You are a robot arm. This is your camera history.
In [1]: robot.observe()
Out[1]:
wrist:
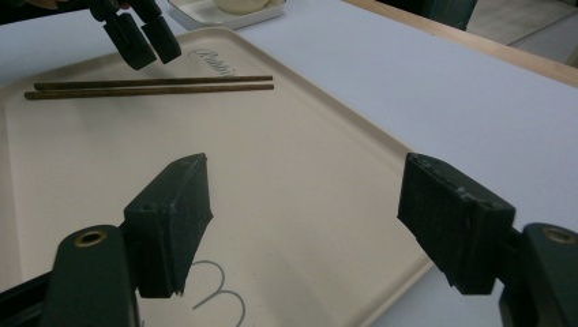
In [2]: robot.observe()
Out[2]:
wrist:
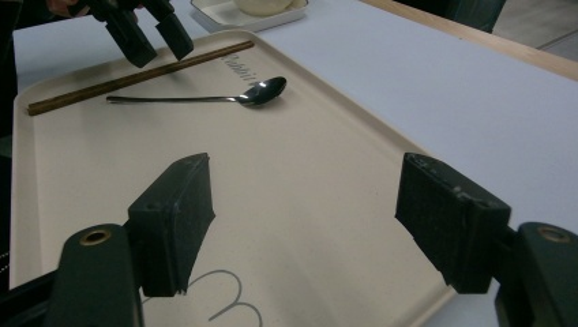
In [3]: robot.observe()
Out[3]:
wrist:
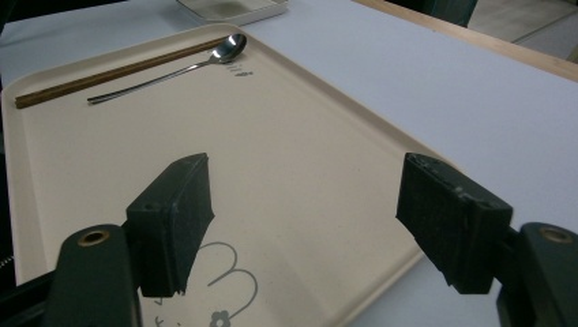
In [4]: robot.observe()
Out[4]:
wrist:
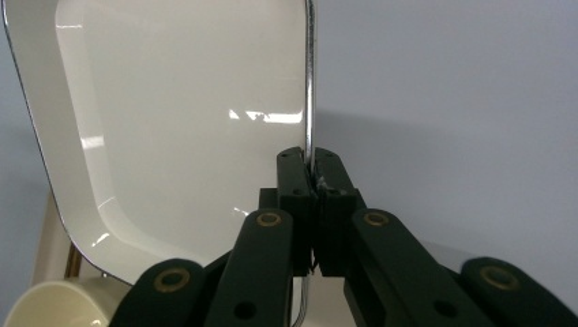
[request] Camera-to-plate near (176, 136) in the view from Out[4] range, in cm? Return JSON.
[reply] {"estimate_cm": 12.8}
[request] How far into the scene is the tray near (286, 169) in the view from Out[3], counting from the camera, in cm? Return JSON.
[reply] {"estimate_cm": 22.8}
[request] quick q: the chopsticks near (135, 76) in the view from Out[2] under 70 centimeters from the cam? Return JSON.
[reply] {"estimate": true}
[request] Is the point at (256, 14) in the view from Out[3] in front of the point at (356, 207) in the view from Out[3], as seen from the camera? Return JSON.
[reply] {"estimate": false}
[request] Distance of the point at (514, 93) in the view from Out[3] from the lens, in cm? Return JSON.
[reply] {"estimate_cm": 30.3}
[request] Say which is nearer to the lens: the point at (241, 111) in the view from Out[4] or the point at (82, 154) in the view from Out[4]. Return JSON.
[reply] {"estimate": "point at (241, 111) in the view from Out[4]"}
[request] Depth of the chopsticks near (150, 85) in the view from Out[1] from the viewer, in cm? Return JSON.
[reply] {"estimate_cm": 31.2}
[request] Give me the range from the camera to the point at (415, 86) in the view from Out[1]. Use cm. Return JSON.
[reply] {"estimate_cm": 31.5}
